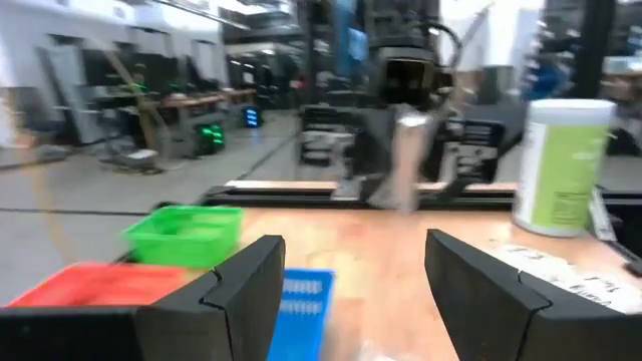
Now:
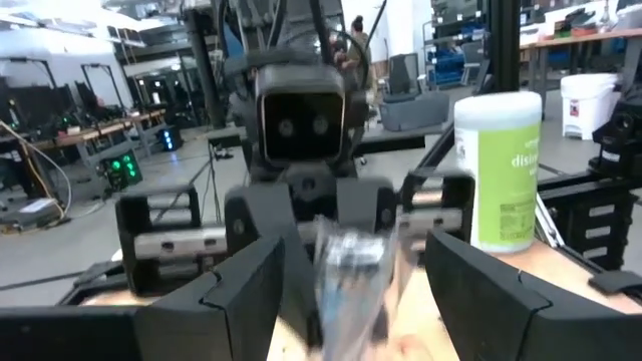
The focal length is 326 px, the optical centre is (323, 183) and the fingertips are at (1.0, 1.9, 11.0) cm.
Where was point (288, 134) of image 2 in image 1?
[394, 87]
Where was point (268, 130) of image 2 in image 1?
[384, 83]
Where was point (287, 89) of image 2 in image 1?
[400, 58]
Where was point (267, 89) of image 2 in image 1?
[388, 57]
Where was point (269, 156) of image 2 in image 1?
[381, 98]
